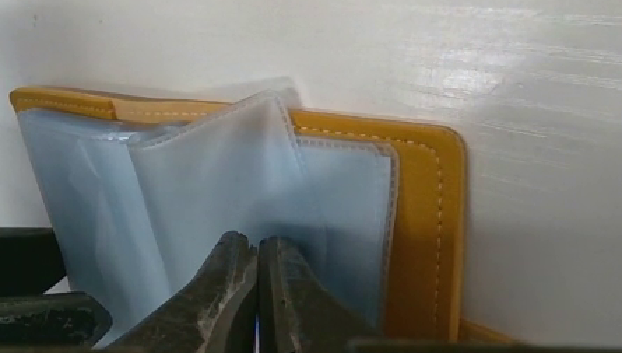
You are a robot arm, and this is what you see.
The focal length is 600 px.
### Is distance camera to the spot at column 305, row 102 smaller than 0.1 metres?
No.

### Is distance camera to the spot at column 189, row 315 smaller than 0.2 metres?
Yes.

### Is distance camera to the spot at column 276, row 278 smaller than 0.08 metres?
No.

